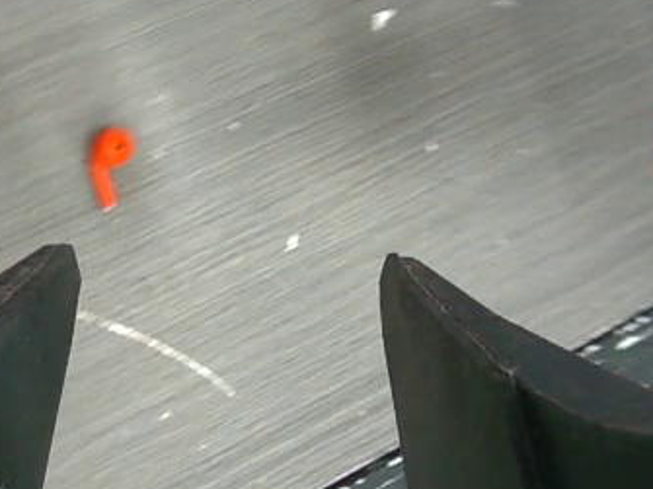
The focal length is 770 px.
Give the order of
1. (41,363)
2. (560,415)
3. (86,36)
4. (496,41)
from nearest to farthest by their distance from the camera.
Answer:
(560,415) < (41,363) < (86,36) < (496,41)

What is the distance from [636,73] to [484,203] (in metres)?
0.107

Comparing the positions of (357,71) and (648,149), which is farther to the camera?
(648,149)

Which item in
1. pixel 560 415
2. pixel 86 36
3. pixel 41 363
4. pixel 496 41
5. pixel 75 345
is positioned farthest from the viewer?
pixel 496 41

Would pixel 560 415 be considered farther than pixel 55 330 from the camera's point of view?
No

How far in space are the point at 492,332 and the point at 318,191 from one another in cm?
23.8

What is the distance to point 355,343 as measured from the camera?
0.360m

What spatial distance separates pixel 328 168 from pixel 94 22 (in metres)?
0.118

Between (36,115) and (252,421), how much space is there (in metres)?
0.163

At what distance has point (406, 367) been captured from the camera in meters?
0.131

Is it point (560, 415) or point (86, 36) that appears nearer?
point (560, 415)

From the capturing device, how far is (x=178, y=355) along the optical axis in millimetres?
327

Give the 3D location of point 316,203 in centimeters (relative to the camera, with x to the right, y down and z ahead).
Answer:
(-0.5, -1.8, 34.0)

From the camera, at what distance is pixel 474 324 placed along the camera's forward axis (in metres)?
0.108

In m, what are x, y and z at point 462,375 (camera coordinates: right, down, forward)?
(0.017, 0.016, 0.101)

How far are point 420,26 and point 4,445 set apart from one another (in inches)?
11.25

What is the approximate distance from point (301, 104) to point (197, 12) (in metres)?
0.059

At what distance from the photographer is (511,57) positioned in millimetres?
366

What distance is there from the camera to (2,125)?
0.282 metres

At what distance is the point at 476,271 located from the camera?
37.9cm

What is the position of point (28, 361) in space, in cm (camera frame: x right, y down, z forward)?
(-4.5, 1.8, 11.3)

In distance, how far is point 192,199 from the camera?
0.318 m

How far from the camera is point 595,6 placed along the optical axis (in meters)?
0.380
